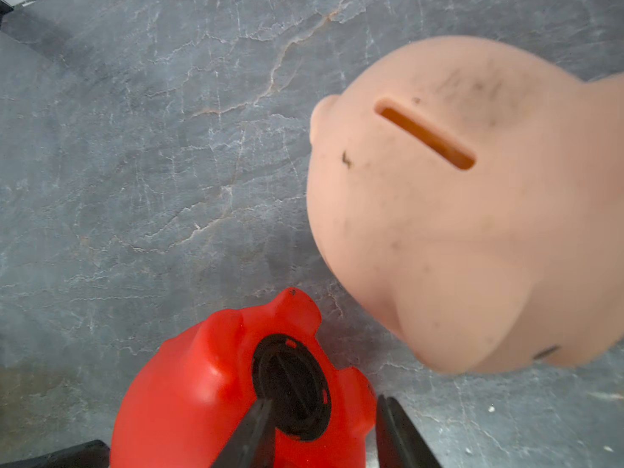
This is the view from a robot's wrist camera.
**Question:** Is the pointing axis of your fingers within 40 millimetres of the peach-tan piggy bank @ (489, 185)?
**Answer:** No.

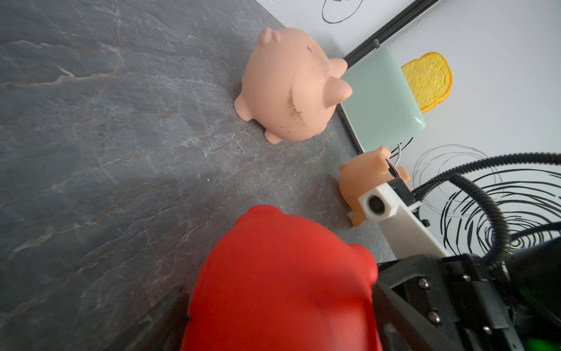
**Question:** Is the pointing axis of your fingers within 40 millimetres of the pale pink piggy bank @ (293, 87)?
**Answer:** No.

